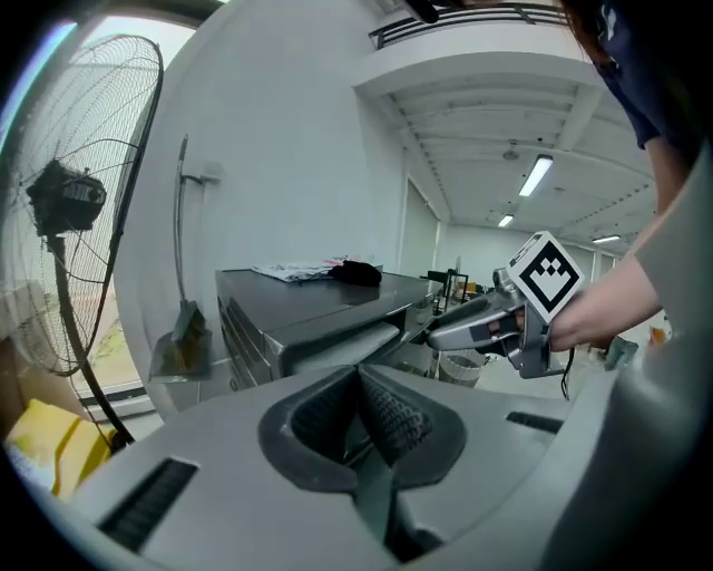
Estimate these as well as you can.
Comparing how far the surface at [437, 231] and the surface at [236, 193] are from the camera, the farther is the surface at [437, 231].
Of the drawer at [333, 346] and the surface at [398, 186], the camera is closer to the drawer at [333, 346].
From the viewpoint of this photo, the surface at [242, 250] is 2.4 ft away.
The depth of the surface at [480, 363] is 4.2 ft.
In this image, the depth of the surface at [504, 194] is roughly 9.5 ft.
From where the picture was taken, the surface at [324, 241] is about 3.9 ft away.
